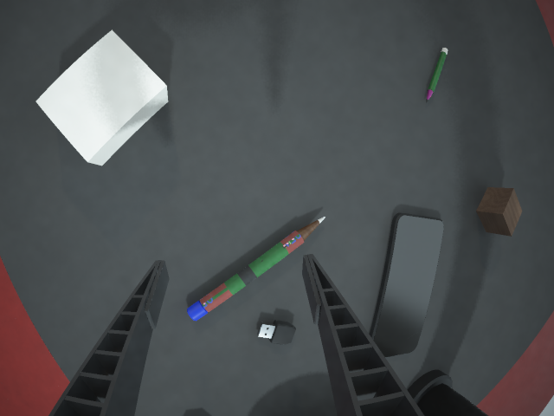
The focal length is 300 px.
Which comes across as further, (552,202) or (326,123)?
(552,202)

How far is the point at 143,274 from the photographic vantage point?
206 mm

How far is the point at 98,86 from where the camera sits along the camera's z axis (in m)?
0.153

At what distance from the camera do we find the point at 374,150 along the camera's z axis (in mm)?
262

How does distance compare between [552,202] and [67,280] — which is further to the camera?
[552,202]

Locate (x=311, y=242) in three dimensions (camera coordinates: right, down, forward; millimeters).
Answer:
(28, 28, 247)

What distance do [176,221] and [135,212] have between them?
0.101 ft

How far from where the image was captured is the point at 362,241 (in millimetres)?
264

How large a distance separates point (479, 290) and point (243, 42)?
0.405m

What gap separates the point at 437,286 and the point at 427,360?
0.101 m

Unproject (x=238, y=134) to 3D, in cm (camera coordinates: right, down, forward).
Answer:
(-2.9, -5.5, 22.1)

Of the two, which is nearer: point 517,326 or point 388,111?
point 388,111

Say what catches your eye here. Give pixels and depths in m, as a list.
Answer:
- plug (277, 332): 0.233 m
- cube (499, 211): 0.287 m
- phone (406, 282): 0.277 m
- marker (251, 271): 0.221 m
- block (104, 99): 0.155 m
- pen (436, 73): 0.277 m

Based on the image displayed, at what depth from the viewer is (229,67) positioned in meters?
0.215

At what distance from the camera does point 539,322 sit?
45.1cm

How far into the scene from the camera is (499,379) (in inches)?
16.12

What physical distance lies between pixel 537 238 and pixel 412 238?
1.160 ft

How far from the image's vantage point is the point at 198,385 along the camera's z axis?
0.225 m
